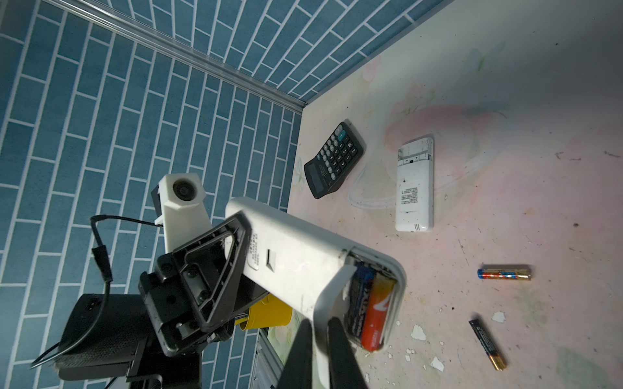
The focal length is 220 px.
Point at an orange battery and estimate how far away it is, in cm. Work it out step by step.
Pixel: (375, 310)
Endpoints: (368, 350), (385, 277)
Apparent size = √((385 - 368)² + (350 - 277)²) = 75 px
Real size ≈ 4.0 cm
Depth = focal length · real size / apparent size = 220 · 4.0 / 75 = 11.7 cm
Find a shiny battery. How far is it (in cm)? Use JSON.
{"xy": [505, 272], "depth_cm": 22.5}
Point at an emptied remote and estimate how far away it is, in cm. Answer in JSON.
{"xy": [414, 188], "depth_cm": 31.6}
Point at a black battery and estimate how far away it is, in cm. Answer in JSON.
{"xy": [487, 344], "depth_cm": 22.7}
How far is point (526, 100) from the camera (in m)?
0.239
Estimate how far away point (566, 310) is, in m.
0.191
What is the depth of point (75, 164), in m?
0.502
